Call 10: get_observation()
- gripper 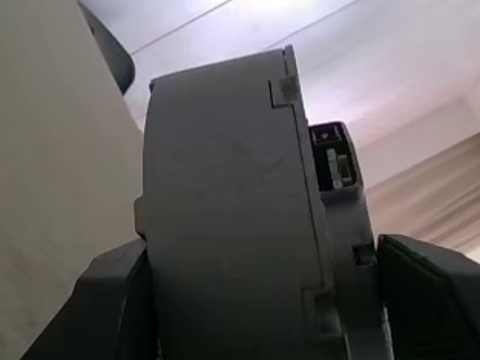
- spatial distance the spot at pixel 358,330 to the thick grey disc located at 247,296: 0.8 inches
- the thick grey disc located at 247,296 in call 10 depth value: 3.5 inches
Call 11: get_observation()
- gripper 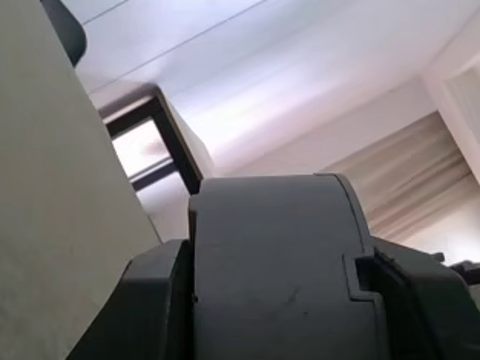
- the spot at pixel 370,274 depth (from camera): 3.3 inches
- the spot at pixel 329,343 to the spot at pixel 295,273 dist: 0.4 inches
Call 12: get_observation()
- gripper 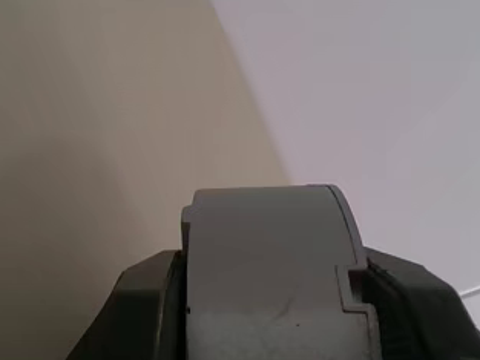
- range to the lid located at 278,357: 2.8 inches
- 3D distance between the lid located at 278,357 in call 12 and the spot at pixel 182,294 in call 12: 0.6 inches
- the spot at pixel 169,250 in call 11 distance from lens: 3.5 inches
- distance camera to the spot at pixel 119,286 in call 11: 3.0 inches
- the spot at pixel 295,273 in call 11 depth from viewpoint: 3.3 inches
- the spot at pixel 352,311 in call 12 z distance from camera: 3.0 inches
